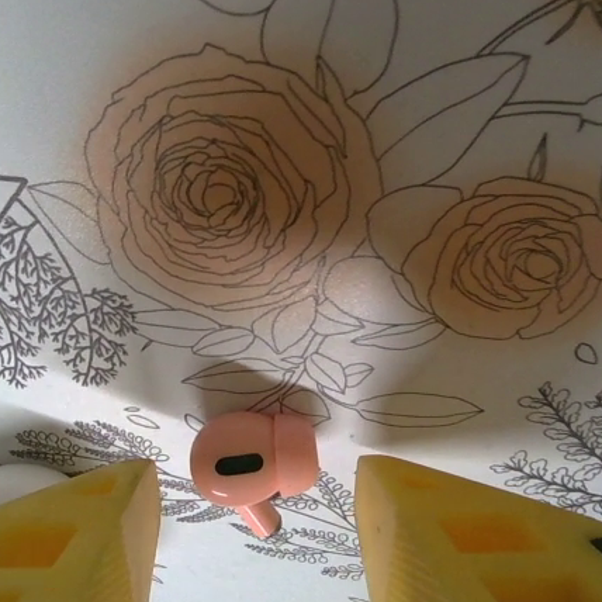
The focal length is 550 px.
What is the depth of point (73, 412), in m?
0.105
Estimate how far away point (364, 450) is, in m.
0.100
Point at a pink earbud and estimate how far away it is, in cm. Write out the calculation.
Position in the image: (248, 464)
Opposite edges: (206, 424), (301, 491)
Size in the image = √((301 - 206)² + (491 - 424)²) = 116 px
Physical size ≈ 2.0 cm
Distance = focal length · physical size / size in the image = 550 · 2.0 / 116 = 9.5 cm
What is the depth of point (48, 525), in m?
0.071
